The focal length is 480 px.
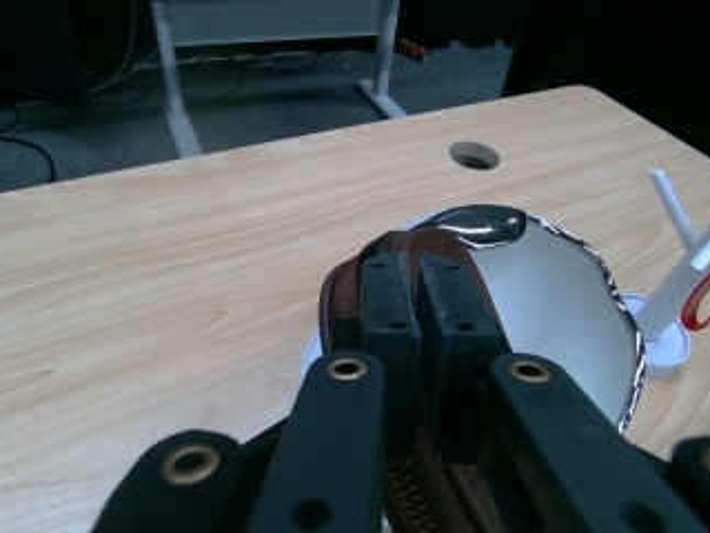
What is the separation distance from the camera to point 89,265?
325mm

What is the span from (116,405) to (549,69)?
1.417m

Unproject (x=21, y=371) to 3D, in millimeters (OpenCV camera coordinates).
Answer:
(-185, 58, 267)

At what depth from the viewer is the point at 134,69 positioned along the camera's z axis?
1.747 metres

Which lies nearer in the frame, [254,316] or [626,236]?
[254,316]

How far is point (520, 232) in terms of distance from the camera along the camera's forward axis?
206 mm

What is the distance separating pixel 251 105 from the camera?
1.784m

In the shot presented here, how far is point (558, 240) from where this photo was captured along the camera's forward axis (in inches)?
8.98

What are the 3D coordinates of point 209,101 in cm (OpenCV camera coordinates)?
(-53.5, -61.0, 177.9)

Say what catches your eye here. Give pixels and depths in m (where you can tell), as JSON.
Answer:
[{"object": "dish", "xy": [555, 298], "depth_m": 0.240}, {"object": "pouch", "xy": [338, 296]}]

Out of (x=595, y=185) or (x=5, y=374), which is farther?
(x=595, y=185)

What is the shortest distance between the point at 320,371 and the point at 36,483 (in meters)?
0.232

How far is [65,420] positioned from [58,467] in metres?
0.025

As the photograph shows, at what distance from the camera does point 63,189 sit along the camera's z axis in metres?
0.375

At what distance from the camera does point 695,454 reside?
56 millimetres

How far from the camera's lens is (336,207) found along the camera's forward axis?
39.2 centimetres

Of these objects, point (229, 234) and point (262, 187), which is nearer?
point (229, 234)

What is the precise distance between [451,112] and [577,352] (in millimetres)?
359
